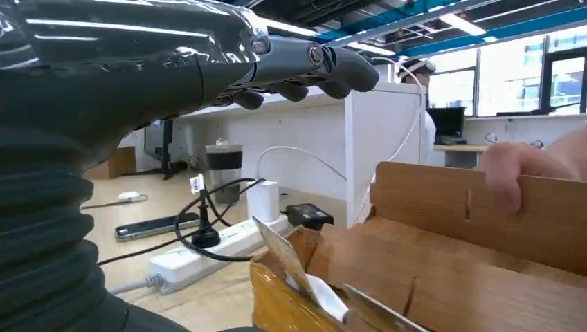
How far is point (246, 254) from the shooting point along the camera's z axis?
417 mm

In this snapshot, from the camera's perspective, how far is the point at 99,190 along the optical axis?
951 millimetres

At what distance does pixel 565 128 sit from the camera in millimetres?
1805
